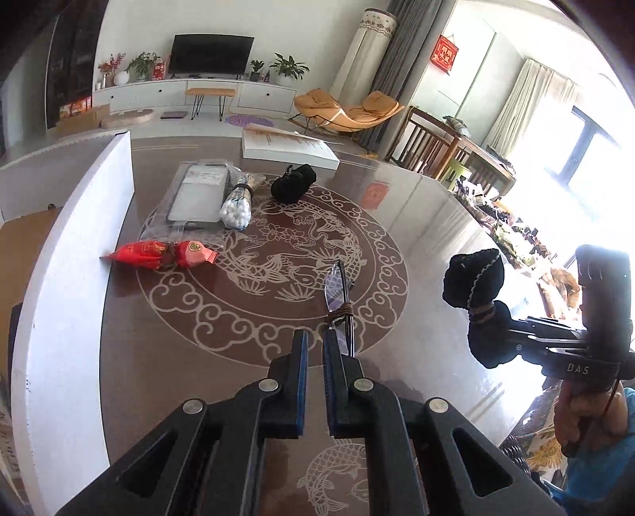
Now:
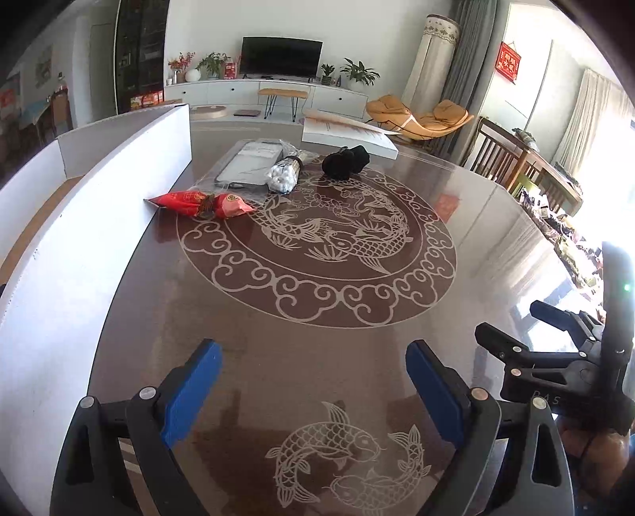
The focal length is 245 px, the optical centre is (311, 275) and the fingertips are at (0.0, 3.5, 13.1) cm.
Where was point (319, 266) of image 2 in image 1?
[292, 308]
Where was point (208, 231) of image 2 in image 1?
[175, 284]
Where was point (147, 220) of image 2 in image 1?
[105, 279]
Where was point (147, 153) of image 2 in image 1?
[95, 204]
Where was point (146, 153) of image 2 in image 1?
[94, 203]
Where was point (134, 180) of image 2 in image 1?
[89, 239]
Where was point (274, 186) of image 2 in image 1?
[230, 223]
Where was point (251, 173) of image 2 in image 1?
[201, 207]
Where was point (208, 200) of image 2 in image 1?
[169, 251]
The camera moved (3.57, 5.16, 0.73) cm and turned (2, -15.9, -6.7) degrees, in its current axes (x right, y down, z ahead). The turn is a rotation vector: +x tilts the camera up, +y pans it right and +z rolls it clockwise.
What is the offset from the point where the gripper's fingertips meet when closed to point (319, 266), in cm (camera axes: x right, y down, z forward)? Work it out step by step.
Match in image 1: (292, 308)
Lens distortion: small
With the camera's turn undone = (292, 308) rotated by (-2, 15.9, 6.7) degrees = (356, 319)
Shift in y = 319 - 266 = 53 px
Pixels from centre = 319 - 275 = 44 px
Depth = (focal length * move down - pixels from centre * move ahead) / shift = (245 * 5.16 - 44 * 0.73) / 53 = (1264.2 - 32.12) / 53 = 1232.08 / 53 = 23.2 cm
Right of the camera = (x - centre x) * depth / focal length = (319 - 311) * 23.2 / 245 = 0.8 cm
Down from the camera = (y - centre y) * depth / focal length = (266 - 275) * 23.2 / 245 = -0.9 cm
From the fingertips = (right, down, depth) - fingertips = (0.8, -0.9, 23.2) - (0.0, 3.5, 13.1) = (0.8, -4.4, 10.1) cm
Between the fingers? no
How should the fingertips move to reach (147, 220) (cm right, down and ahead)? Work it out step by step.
Match in image 1: (105, 279)
Lens distortion: too large to triangulate
Estimated depth: about 22.8 cm
Right of the camera: about -18.7 cm
Down from the camera: about -6.3 cm
From the fingertips = (right, down, depth) - fingertips = (-18.7, -6.3, 22.8) - (0.0, 3.5, 13.1) = (-18.7, -9.8, 9.7) cm
Between the fingers? no
